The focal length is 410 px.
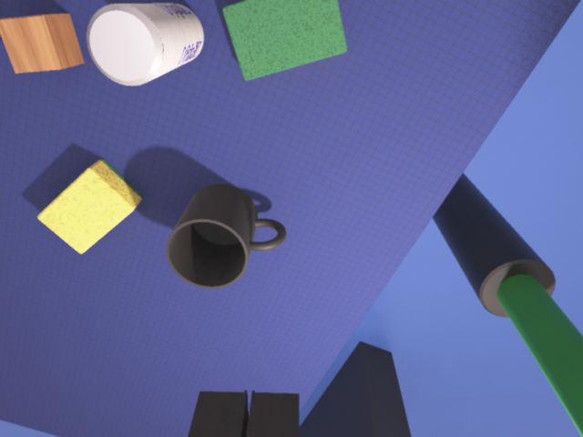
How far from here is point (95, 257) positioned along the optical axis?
528mm

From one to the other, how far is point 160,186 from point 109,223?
0.230 ft

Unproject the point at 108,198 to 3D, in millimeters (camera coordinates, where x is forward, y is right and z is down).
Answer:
(448, -201, -22)

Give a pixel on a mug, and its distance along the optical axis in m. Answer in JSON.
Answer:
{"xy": [213, 244], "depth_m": 0.504}

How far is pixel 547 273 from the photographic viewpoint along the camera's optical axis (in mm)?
490

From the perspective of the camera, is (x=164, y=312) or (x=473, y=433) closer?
(x=164, y=312)

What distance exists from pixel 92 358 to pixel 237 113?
1.451 feet

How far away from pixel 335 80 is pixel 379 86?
45 mm

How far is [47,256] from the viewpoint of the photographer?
0.53 m

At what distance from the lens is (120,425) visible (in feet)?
2.26

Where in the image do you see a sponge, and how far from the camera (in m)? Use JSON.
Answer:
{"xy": [283, 34], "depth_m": 0.373}

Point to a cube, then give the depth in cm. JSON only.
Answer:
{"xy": [41, 42], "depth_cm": 36.6}

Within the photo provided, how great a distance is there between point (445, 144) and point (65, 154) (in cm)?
42.4

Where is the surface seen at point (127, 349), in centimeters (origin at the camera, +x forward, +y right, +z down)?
(60.3, -24.3, 19.3)

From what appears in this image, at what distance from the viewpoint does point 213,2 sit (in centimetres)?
38.6

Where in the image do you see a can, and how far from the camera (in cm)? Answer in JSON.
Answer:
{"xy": [143, 40], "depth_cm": 27.9}

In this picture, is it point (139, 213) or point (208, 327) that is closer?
point (139, 213)

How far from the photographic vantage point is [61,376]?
637 mm

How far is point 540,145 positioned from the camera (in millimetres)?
1210

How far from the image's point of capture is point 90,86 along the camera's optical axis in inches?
16.80
